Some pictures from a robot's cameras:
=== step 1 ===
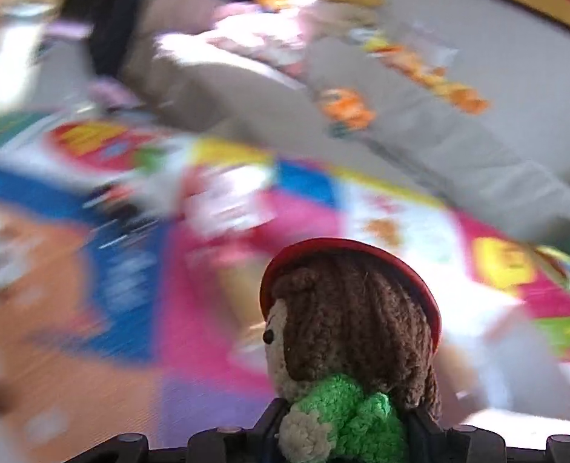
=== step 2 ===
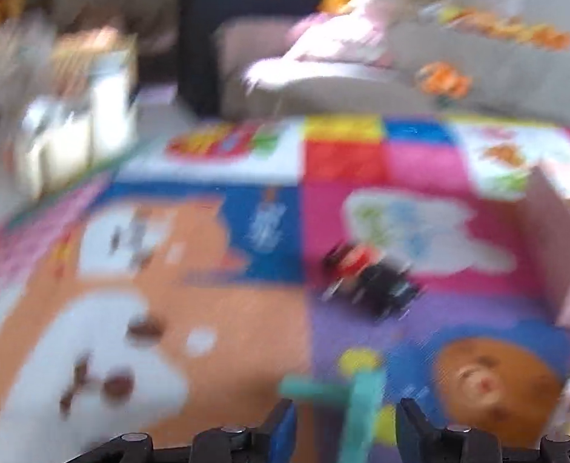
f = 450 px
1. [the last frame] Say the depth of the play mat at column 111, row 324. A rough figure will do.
about 24 centimeters
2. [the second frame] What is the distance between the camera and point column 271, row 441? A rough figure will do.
about 10 centimeters
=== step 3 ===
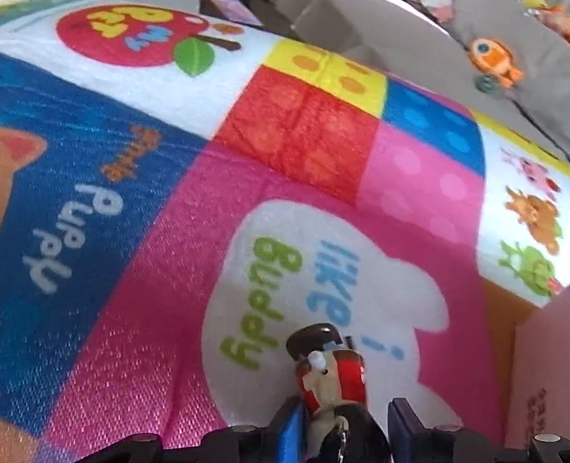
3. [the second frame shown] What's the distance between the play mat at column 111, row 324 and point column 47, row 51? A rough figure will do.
about 84 centimeters
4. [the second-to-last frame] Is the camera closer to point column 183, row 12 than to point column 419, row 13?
no
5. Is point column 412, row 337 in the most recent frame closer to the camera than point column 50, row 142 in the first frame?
yes
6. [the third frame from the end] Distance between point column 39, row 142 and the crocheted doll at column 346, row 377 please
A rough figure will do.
about 42 centimeters
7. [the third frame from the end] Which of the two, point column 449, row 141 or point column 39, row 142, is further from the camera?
point column 449, row 141
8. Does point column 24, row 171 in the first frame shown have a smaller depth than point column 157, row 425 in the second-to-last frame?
no
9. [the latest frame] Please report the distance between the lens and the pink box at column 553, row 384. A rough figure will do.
about 18 centimeters
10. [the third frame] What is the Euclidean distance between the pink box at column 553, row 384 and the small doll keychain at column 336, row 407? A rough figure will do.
about 13 centimeters
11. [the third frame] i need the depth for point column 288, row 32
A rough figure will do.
about 136 centimeters
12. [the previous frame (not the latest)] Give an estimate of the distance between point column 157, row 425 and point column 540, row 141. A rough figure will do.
about 60 centimeters
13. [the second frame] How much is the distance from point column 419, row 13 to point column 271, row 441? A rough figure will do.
about 210 centimeters
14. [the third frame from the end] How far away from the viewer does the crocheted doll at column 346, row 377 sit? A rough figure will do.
about 12 centimeters
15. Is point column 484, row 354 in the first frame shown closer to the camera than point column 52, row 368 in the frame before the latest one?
no
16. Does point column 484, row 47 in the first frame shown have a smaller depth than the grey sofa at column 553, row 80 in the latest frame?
no
